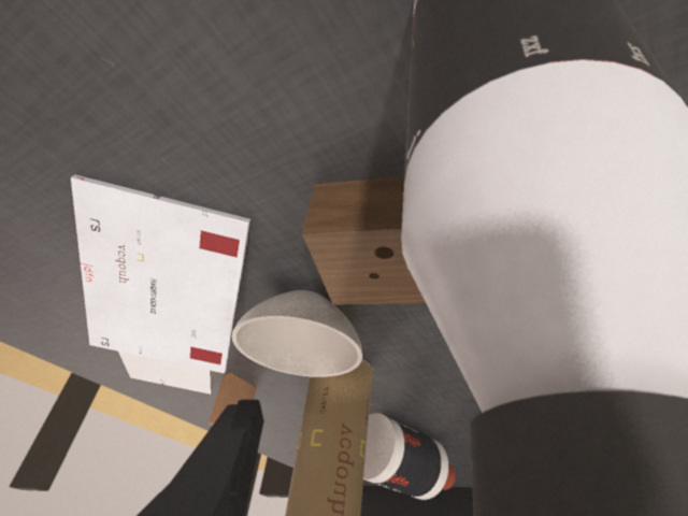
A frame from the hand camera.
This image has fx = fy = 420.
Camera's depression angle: 38°
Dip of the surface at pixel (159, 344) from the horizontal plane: 18°
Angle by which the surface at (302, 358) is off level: 63°
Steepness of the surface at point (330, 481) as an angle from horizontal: 90°
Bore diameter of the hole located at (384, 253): 9 mm
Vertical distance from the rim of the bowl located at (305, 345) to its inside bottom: 30 mm
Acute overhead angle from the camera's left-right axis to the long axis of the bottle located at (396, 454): 45°
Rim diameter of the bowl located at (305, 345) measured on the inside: 81 mm
